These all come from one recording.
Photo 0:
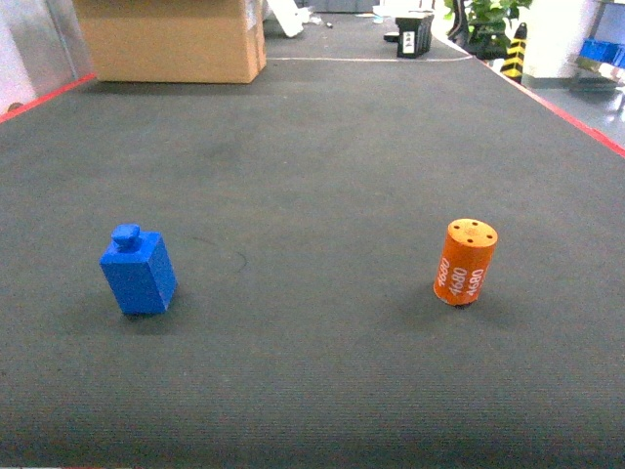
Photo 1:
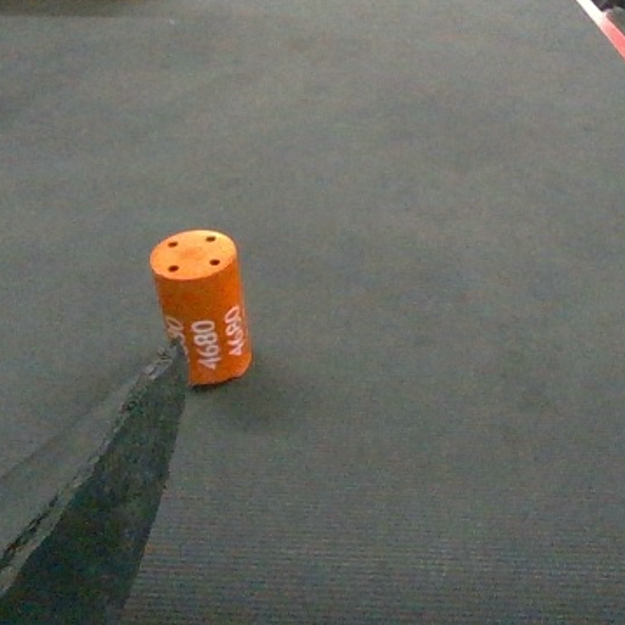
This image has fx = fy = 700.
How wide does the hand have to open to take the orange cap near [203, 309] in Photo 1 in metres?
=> approx. 0.042m
